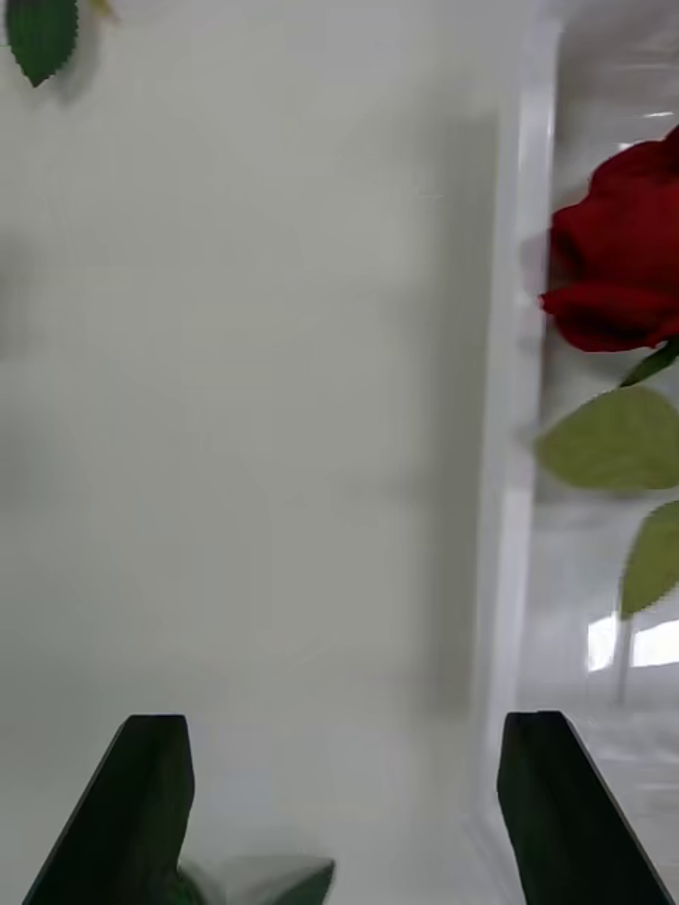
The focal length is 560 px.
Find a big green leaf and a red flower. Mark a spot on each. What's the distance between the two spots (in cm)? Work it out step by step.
Big green leaf: at (635, 439), depth ~ 20.6 cm
Red flower: at (623, 249), depth ~ 18.8 cm
Offset across the image ~ 6.6 cm
Depth offset = 20.6 - 18.8 = 1.8 cm
Straight-line distance = sqrt(offset across the image**2 + depth offset**2) = sqrt(6.6**2 + 1.8**2) = 6.8 cm
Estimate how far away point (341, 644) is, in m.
0.278
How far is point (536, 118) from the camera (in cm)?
19.4
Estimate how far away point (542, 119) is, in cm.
19.4
